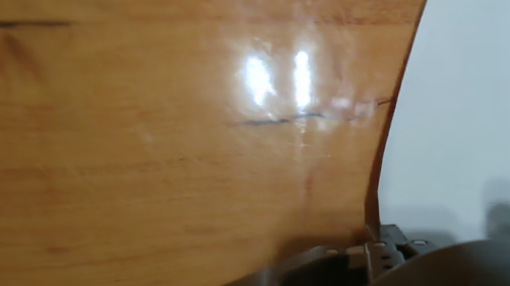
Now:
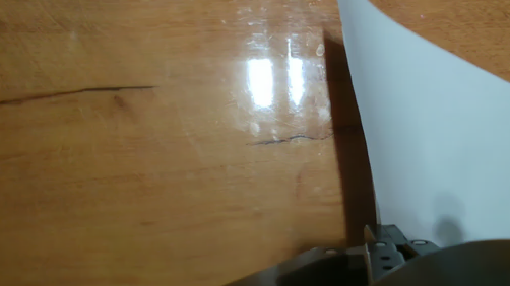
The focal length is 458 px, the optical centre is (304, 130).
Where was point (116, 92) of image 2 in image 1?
[9, 30]
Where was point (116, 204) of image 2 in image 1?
[5, 215]
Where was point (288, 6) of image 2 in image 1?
out of view
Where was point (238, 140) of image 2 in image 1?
[209, 117]
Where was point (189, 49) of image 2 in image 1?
out of view
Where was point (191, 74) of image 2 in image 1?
[135, 5]
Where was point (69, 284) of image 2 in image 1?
out of view
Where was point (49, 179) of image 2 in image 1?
out of view
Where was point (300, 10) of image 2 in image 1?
out of view
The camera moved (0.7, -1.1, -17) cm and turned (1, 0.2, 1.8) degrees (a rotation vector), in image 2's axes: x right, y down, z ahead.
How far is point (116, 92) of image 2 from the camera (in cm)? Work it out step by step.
Match in image 1: (9, 30)
Lens distortion: small
Corrected for the turn = (9, 30) rotated by (-1, -0.2, -1.8) degrees = (5, 47)
Parallax in x = 5 - 116 = -111 px
Pixels from centre = 5 - 304 = -299 px
Depth = (focal length * move right - pixels from centre * move ahead) / parallax = (458 * 0.7 - (-299) * (-17)) / (-111) = (320.6 - 5083) / (-111) = -4762.4 / (-111) = 42.9 cm
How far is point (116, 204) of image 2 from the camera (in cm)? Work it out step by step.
Match in image 1: (5, 215)
Lens distortion: small
Corrected for the turn = (5, 215) rotated by (-1, -0.2, -1.8) degrees = (5, 233)
Parallax in x = 5 - 116 = -111 px
Pixels from centre = 5 - 304 = -299 px
Depth = (focal length * move right - pixels from centre * move ahead) / parallax = (458 * 0.7 - (-299) * (-17)) / (-111) = (320.6 - 5083) / (-111) = -4762.4 / (-111) = 42.9 cm
